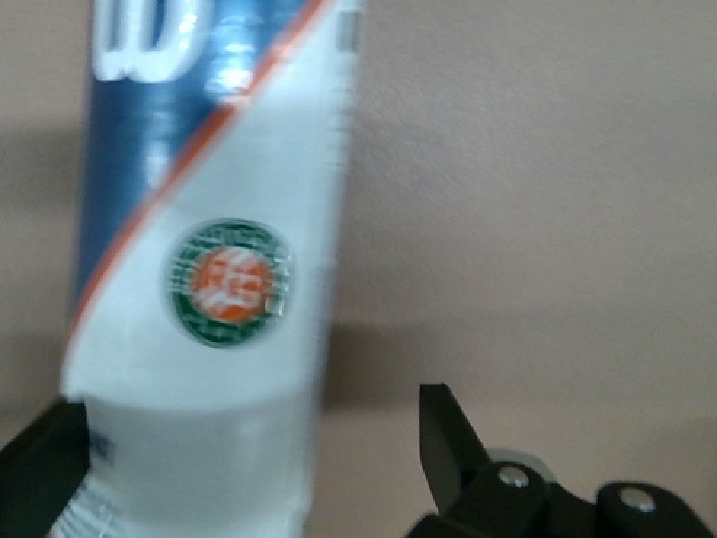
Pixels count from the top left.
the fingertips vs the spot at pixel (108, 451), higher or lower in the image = higher
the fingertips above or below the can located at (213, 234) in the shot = below
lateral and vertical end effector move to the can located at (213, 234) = left: 0.7 centimeters, up: 5.4 centimeters
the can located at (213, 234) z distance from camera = 12.4 centimeters
